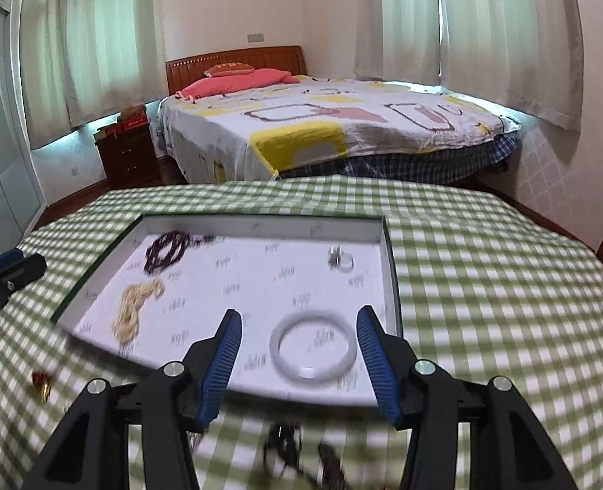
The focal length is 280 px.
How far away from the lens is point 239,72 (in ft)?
6.115

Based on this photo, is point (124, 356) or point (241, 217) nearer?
point (124, 356)

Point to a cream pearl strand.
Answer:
[135, 303]

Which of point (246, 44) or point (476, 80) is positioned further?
point (246, 44)

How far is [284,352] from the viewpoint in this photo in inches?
8.30

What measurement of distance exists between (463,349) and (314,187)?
14.38 inches

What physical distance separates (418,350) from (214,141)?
67.9 centimetres

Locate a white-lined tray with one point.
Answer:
(384,252)

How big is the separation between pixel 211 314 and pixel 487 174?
1708 mm

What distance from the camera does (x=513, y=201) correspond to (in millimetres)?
1263

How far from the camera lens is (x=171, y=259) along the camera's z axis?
1.031ft

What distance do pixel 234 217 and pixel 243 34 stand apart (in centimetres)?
267.8

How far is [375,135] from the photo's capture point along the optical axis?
635 mm

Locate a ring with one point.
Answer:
(341, 258)

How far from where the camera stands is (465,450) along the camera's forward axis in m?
0.126

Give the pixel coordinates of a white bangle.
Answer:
[314, 352]

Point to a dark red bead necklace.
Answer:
(164, 251)

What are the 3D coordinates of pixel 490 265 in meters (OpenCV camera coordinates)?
(0.228, 0.025, 0.275)

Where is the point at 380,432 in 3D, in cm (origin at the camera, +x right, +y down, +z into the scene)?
(5.5, 12.8, 15.2)

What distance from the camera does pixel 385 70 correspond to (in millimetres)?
1581

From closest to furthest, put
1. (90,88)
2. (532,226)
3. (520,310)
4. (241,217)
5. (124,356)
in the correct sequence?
(124,356)
(520,310)
(241,217)
(532,226)
(90,88)

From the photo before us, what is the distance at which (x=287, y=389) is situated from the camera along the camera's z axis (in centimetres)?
18.5
